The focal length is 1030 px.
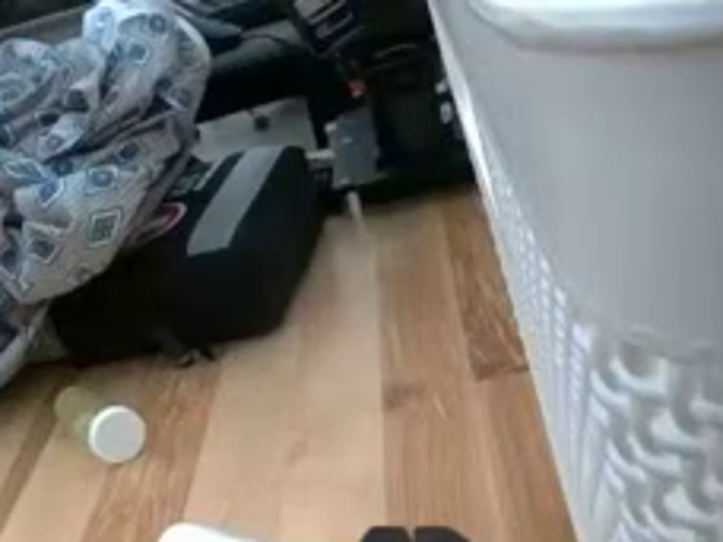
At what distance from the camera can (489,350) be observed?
50.9cm

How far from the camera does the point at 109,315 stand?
0.585 m

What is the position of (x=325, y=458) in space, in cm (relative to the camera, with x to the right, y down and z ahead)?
(-1.7, 8.3, 45.1)

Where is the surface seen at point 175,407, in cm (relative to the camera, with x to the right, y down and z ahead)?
(-9.8, 7.2, 53.3)

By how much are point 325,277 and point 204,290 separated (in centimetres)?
10.8

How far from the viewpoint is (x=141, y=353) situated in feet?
1.976

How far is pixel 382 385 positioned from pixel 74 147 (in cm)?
21.4

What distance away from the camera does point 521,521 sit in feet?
1.243

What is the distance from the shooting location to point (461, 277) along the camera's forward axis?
60.2 cm

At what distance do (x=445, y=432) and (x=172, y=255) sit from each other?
203 millimetres

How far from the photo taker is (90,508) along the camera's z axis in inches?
17.97

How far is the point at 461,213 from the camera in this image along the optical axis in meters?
0.708

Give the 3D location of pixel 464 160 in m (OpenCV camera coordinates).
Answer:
(0.071, -0.075, 0.735)

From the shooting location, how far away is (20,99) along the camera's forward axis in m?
0.558

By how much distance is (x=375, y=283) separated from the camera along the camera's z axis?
62.9 centimetres
